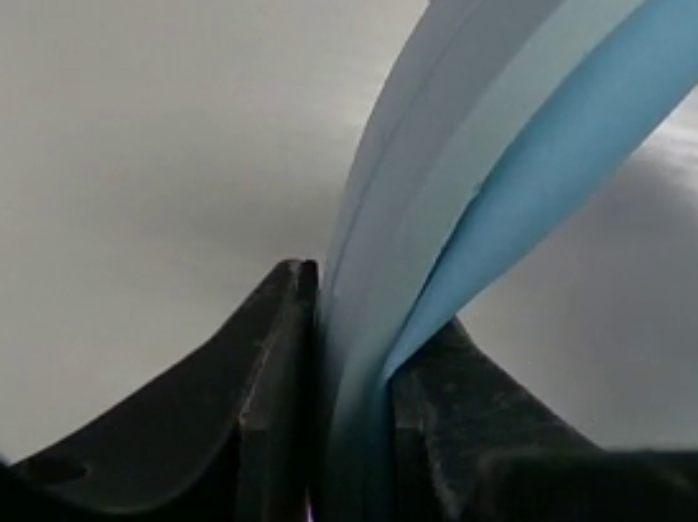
Check whether the spot at x=627, y=42 lies at a greater depth than the spot at x=508, y=500. Yes or no? Answer: Yes
between the spot at x=250, y=204 and the spot at x=398, y=258 which is further from camera Answer: The spot at x=250, y=204, by depth.
Estimate how far from the lens the spot located at x=589, y=59 is. Roughly is fine. Answer: Estimated at 10 cm.
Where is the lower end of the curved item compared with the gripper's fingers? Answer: Its lower end is between the two dark gripper fingers.
I want the depth gap: how far behind the spot at x=459, y=80 is the spot at x=138, y=11? Roughly is fine. Answer: My estimate is 17 cm.
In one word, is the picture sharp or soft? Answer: Soft
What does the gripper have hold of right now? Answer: It is holding a smooth, curved, strip-like item in pale grey-green and blue.
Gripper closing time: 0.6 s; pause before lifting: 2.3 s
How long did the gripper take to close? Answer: 0.6 s
